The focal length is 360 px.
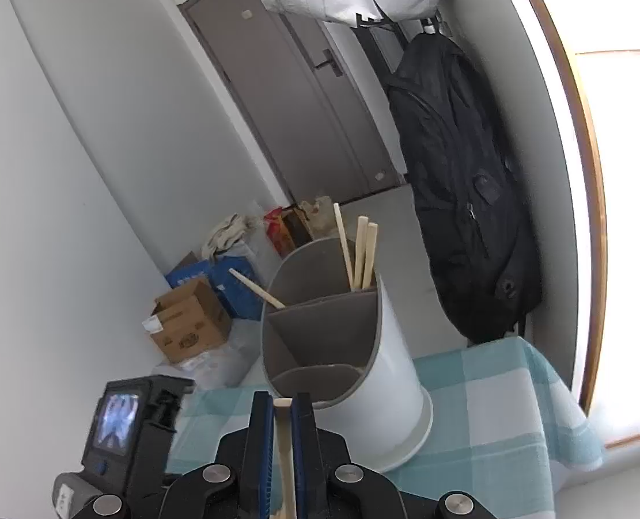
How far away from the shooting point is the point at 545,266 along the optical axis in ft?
1.366

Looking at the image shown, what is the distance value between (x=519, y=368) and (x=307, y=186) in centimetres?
253.2

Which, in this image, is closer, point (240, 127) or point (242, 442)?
point (242, 442)

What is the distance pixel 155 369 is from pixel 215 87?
6.814 ft

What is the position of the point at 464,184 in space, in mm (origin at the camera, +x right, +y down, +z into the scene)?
(178, -96, 409)

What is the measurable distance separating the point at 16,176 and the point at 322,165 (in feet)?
6.736

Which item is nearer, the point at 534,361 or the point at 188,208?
the point at 534,361

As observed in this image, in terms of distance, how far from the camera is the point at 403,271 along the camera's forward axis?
4.678 feet

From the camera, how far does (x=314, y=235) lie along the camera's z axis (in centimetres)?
218.3

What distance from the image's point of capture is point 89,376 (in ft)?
3.221

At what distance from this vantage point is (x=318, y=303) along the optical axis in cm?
27.7

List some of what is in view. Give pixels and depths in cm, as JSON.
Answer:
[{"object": "black backpack", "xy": [464, 187], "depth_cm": 40.9}, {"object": "holder", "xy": [389, 371], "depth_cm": 23.6}]

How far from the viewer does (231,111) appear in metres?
2.450

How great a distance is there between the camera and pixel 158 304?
1.311 metres

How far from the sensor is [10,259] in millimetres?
824

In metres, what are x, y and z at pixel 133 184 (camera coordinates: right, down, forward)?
(-0.847, -0.375, 1.463)

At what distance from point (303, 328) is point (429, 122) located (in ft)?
0.933

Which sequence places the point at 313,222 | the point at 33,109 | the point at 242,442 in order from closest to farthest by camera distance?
the point at 242,442 < the point at 33,109 < the point at 313,222
